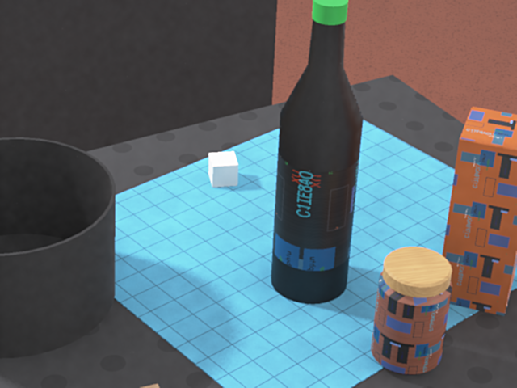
How far does the bottle at pixel (317, 169) lie from the point of view of this shot in cm? Roughly is fine. Just the number. 108
what depth is the box at pixel (484, 212) at
Report lengths in cm. Roughly is fine. Just the number. 111
Tell me the distance from the viewpoint to the jar at pixel (411, 310). Report lengths in cm. Roughly is fine. Just the number. 103
Who's farther from the camera here, pixel (221, 168) or pixel (514, 223)? pixel (221, 168)
depth of pixel (42, 206)
Report lengths in cm. Roughly is fine. Just the number. 122
If I'm looking through this camera, how far away is the block at pixel (223, 169) in cm? Roughly is fine. Just the number. 132
Depth of pixel (327, 215) from the viewer in cm? Roughly is fine. Just the number. 111
How far off is pixel (508, 197) from whoever took this picture in cm? Roughly is fine. Just the number. 109
